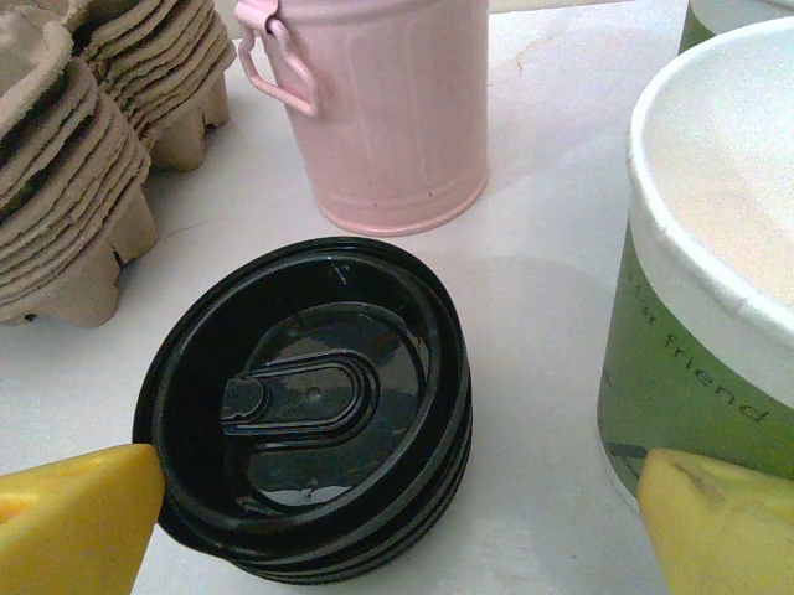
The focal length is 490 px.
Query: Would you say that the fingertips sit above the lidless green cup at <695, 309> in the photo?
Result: No.
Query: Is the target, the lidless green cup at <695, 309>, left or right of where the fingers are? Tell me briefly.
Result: With the gripper as reference, the lidless green cup at <695, 309> sits to the right.
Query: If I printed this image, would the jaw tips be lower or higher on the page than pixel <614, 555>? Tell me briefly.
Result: The jaw tips are higher in the image.
